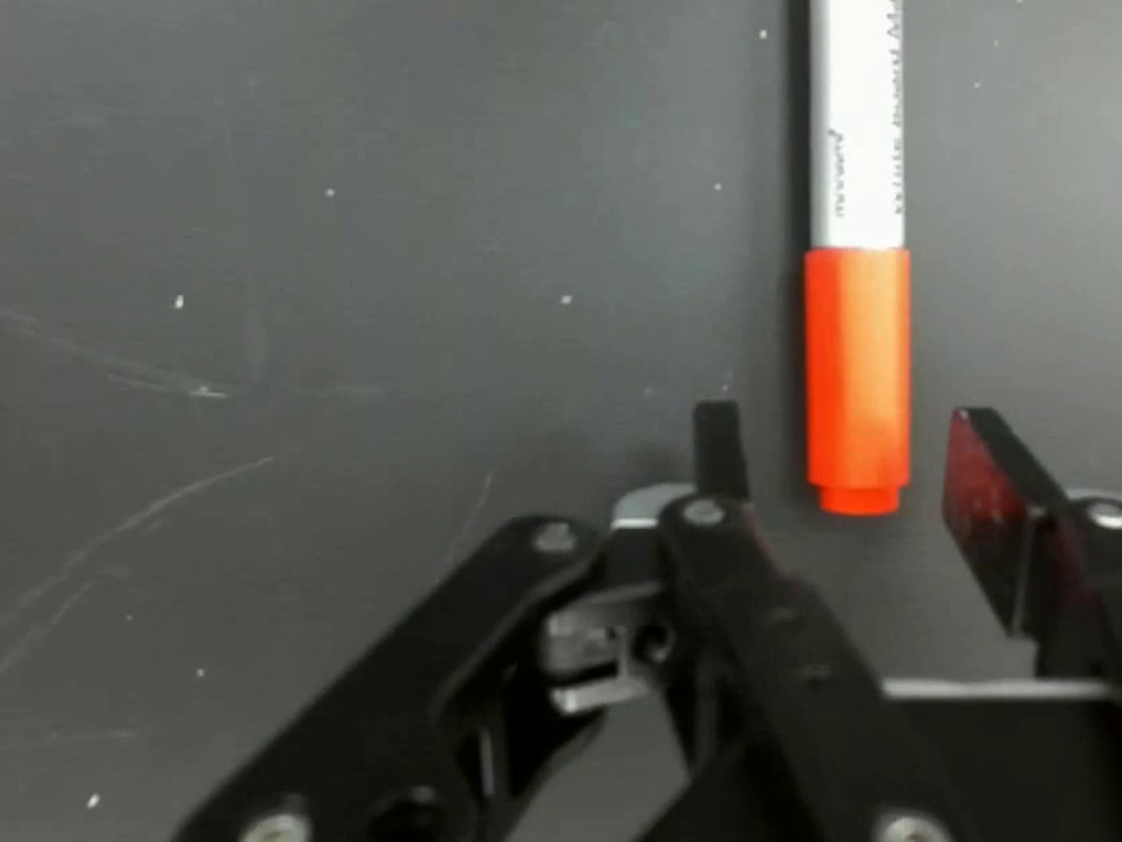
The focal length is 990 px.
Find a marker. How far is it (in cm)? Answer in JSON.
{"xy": [858, 257], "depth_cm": 18.1}
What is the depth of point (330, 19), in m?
0.180
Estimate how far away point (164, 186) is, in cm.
17.9
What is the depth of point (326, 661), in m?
0.188
